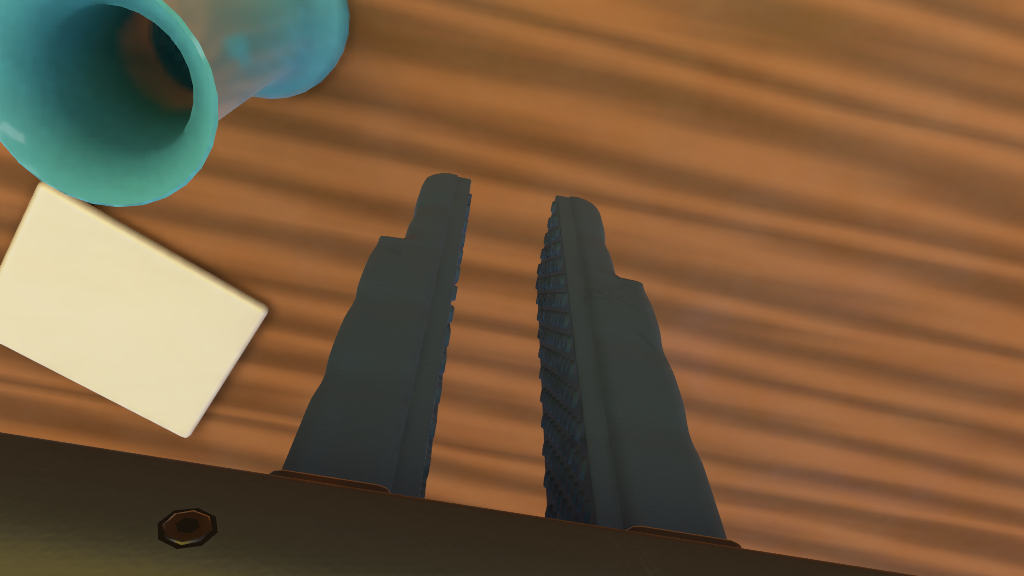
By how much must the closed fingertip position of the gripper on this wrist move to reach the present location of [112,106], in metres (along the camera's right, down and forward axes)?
(-0.101, -0.032, 0.007)

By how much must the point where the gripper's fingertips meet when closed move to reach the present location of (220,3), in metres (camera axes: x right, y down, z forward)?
(-0.073, -0.059, 0.007)

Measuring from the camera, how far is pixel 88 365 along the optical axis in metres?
0.36

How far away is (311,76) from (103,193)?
4.88 inches

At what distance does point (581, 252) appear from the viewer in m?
0.17

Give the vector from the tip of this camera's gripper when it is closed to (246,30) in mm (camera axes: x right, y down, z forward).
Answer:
(-69, -54, 14)

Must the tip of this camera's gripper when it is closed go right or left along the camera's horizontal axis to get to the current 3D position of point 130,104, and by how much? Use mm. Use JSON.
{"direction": "left", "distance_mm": 100}

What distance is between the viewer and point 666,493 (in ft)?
0.34

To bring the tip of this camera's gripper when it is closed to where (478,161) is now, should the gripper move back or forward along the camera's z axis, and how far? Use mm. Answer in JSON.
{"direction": "forward", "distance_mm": 115}

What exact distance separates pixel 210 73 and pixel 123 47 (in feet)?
0.23

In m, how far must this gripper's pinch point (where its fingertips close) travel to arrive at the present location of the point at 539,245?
0.13

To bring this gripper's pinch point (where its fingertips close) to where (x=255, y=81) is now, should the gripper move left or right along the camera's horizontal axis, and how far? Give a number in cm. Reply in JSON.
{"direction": "left", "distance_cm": 7.0}

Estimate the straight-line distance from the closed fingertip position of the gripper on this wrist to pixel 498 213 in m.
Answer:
0.12

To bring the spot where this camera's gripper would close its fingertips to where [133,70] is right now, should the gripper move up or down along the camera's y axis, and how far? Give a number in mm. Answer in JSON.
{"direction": "up", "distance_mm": 46}

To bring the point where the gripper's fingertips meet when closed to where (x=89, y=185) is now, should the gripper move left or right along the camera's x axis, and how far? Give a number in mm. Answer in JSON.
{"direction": "left", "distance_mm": 95}

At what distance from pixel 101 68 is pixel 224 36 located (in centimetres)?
3.7

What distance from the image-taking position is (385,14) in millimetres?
300

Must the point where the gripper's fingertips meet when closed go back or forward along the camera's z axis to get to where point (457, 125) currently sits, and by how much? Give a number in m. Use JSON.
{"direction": "forward", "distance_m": 0.109}

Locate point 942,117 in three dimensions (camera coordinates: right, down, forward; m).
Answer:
(0.162, -0.064, 0.314)

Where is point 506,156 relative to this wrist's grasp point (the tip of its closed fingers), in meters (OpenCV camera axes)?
(0.000, -0.037, 0.114)
